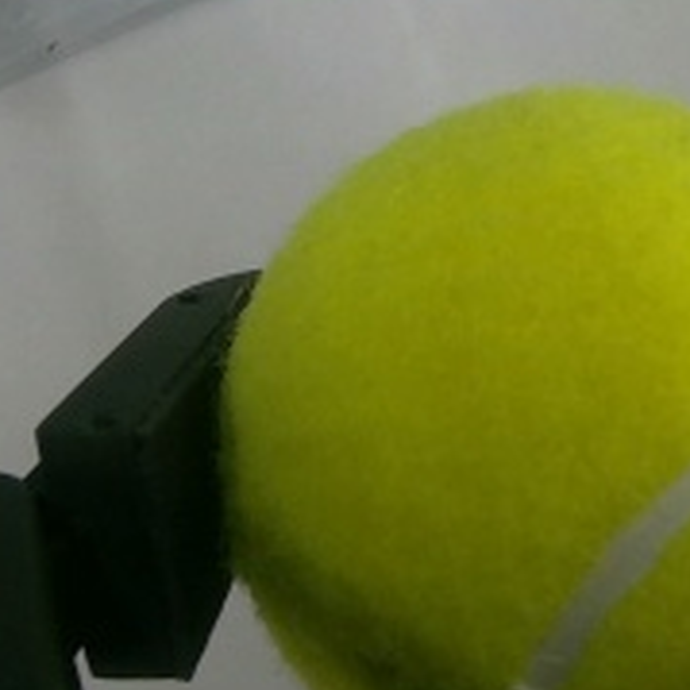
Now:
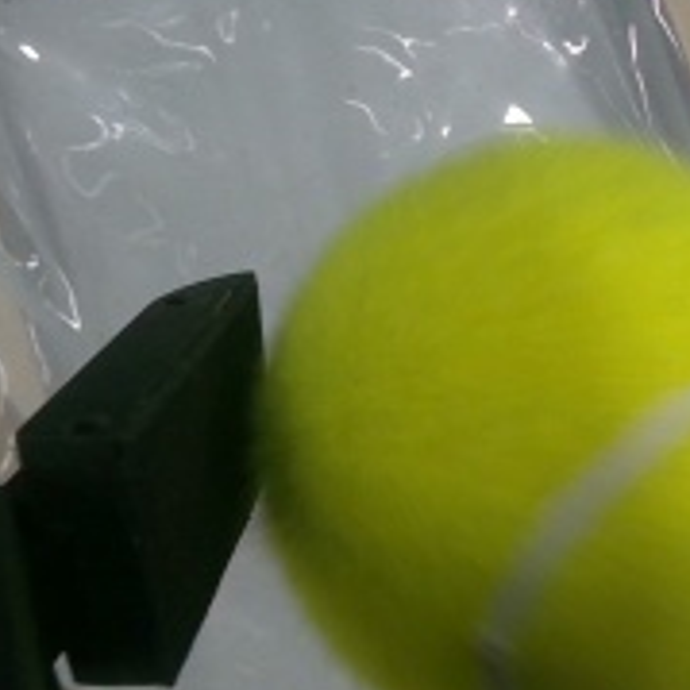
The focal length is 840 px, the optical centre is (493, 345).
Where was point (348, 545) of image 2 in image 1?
moved
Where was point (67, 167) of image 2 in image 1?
out of view
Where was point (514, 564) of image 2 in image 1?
moved
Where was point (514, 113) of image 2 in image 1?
out of view
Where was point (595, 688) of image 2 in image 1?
moved
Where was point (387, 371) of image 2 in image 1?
moved
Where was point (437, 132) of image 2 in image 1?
out of view
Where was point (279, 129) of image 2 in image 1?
out of view
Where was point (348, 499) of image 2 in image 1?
moved
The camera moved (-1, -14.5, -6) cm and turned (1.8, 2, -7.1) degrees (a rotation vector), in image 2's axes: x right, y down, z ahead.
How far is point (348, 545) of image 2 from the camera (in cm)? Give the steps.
Same point in image 1: it moved, so can't triangulate
Estimated depth ≈ 8.7 cm
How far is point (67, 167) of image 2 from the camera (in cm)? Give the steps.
Same point in image 1: out of view, so can't triangulate
Estimated depth ≈ 28.4 cm
